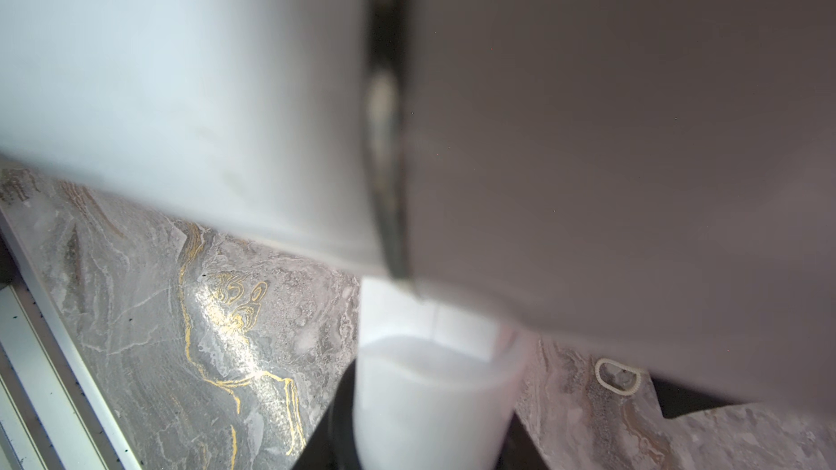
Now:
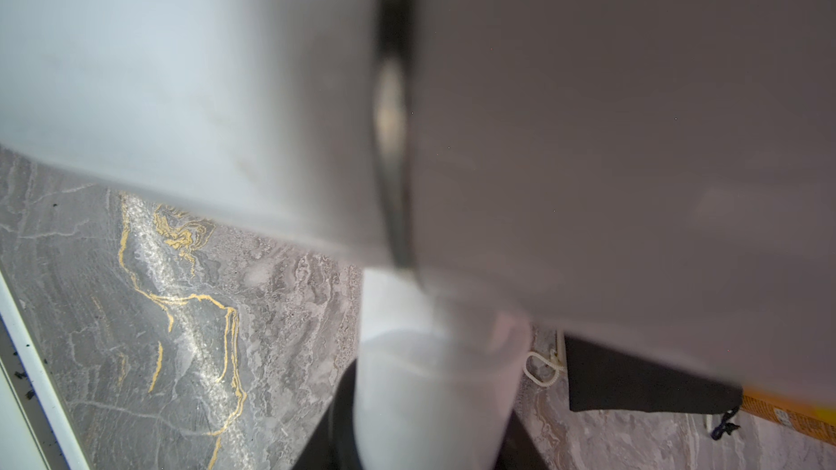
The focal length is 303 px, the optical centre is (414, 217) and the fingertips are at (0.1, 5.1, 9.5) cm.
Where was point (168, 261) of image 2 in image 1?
[226, 347]
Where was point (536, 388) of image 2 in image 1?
[619, 399]
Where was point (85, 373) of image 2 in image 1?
[175, 468]
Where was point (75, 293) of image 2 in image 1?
[156, 394]
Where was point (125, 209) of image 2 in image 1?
[184, 308]
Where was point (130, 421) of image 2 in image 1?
out of view
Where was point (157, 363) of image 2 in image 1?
[232, 446]
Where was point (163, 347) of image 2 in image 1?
[235, 429]
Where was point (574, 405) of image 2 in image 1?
[669, 411]
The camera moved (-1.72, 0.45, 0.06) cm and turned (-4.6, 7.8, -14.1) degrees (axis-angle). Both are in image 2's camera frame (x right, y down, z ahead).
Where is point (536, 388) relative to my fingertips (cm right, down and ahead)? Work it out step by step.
Same point in image 1: (619, 399)
Lens distortion: small, but non-square pixels can throw off triangulation
Estimated depth ≈ 30.3 cm
Right of the camera ≈ 12.2 cm
Down from the camera ≈ 16.0 cm
From the fingertips = (right, down, depth) - fingertips = (12.2, 16.0, 30.3) - (0.1, 5.1, 9.5) = (12.1, 10.9, 20.8) cm
If I closed now, would that point be between the fingertips? no
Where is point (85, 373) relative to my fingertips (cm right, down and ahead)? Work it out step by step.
Same point in image 1: (175, 468)
Lens distortion: small, but non-square pixels can throw off triangulation
Estimated depth ≈ 20.6 cm
Right of the camera ≈ -22.5 cm
Down from the camera ≈ 10.0 cm
From the fingertips = (right, down, depth) - fingertips = (-22.5, 10.0, 20.6) - (0.1, 5.1, 9.5) = (-22.6, 4.9, 11.1) cm
If I closed now, would that point be between the fingertips? no
